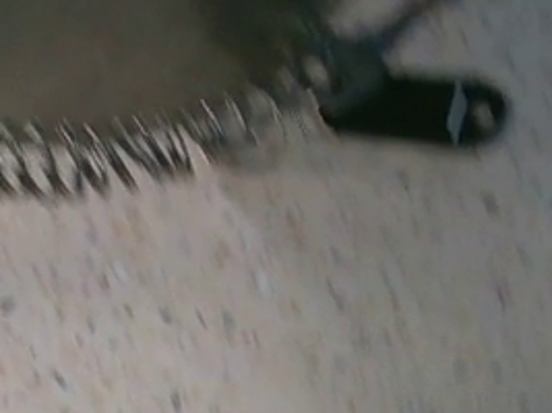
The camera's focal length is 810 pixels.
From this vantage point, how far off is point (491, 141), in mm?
230
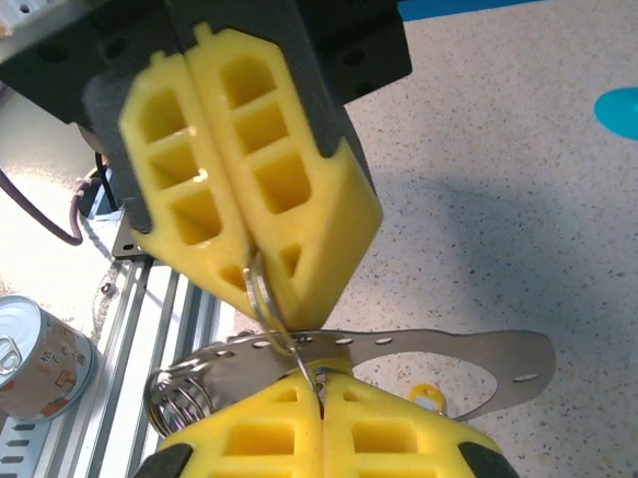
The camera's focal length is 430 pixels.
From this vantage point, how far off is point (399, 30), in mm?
127
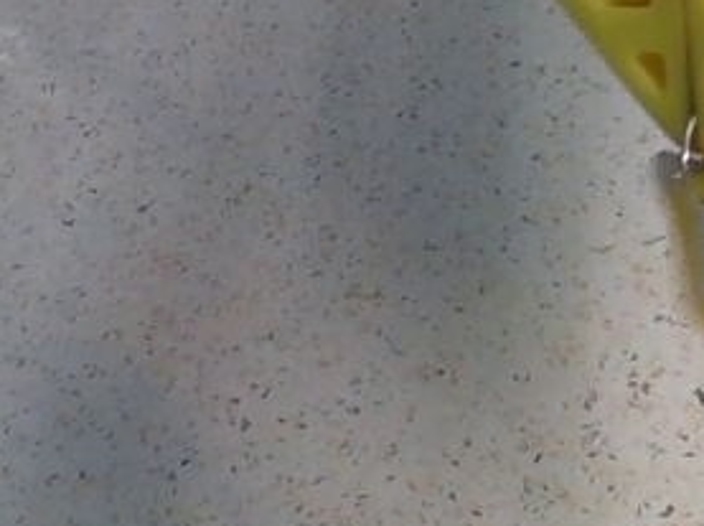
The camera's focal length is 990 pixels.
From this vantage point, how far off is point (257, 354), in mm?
310
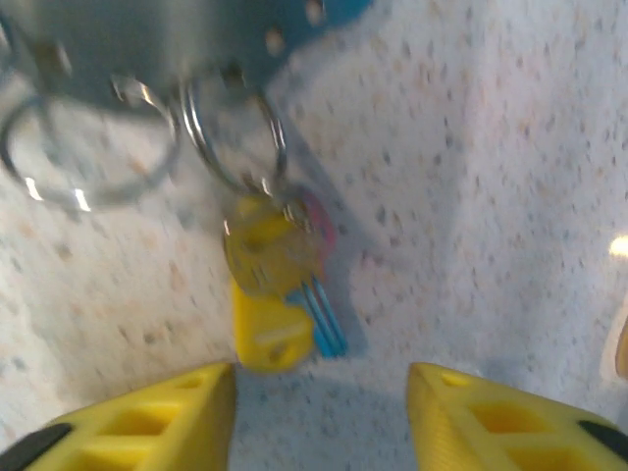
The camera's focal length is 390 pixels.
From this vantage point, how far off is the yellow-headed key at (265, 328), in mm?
91
